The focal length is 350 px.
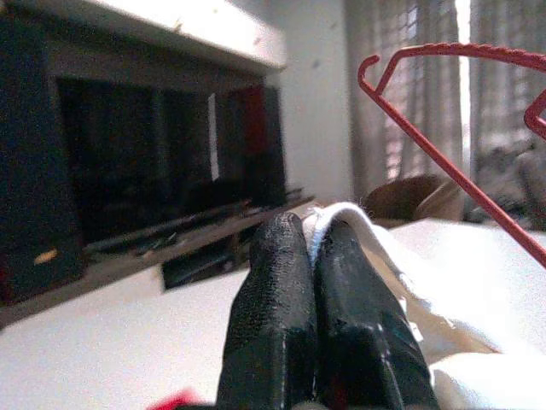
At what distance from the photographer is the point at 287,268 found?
6.7 centimetres

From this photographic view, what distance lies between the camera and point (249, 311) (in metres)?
0.062

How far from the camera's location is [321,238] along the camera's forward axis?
79 millimetres

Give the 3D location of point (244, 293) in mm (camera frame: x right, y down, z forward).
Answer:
(-6, 17, 67)

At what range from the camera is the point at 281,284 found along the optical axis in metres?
0.063

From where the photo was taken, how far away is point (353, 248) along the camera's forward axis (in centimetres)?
7.6

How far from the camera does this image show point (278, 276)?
0.065 metres

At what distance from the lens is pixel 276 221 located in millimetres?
83

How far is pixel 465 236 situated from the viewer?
892 millimetres

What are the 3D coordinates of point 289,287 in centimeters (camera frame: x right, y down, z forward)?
(0.2, 1.5, 6.3)

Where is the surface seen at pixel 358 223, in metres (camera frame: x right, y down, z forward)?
(0.022, 0.005, 0.091)

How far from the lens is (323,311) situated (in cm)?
6.4
